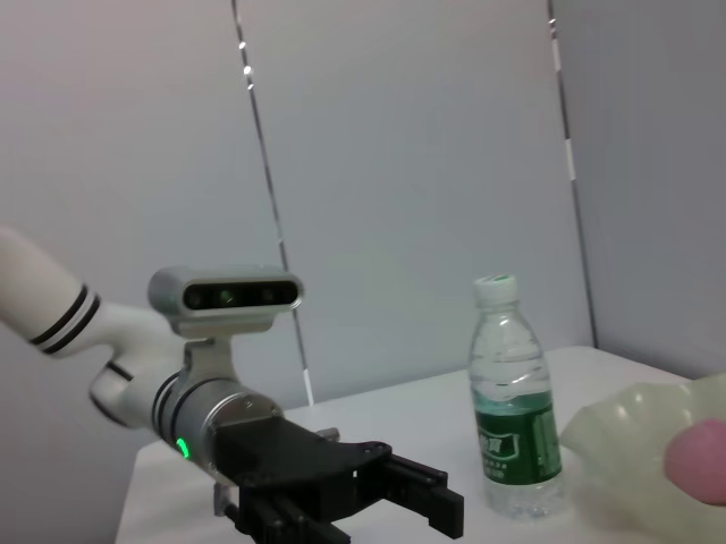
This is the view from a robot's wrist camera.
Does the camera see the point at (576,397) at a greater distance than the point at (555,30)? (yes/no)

no

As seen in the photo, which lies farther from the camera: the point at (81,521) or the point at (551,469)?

the point at (81,521)

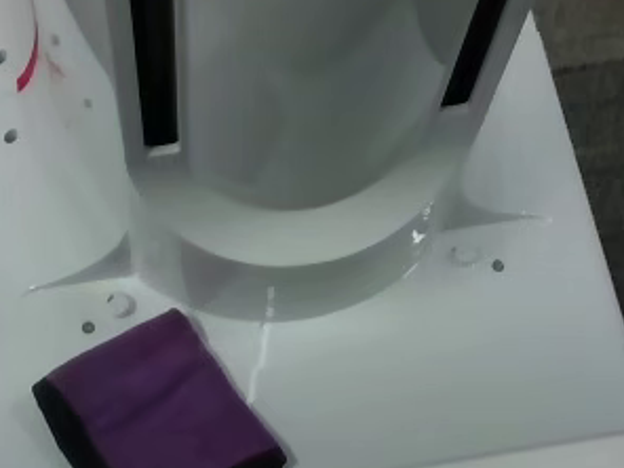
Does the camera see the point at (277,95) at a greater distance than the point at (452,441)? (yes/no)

no

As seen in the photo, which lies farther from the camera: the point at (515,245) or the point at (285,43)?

the point at (515,245)

